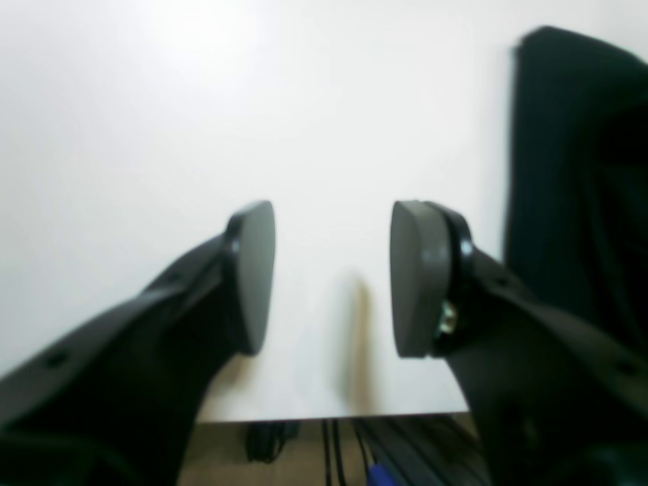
Pixel (531,235) appears at a camera distance of 19.3 cm.
Pixel (82,194) appears at a camera distance of 13.3 cm.
The T-shirt seen at (640,203) appears at a camera distance of 20.8 cm.
Pixel (543,20) appears at a camera distance of 18.7 cm.
Pixel (471,206) appears at a camera distance of 18.3 cm.
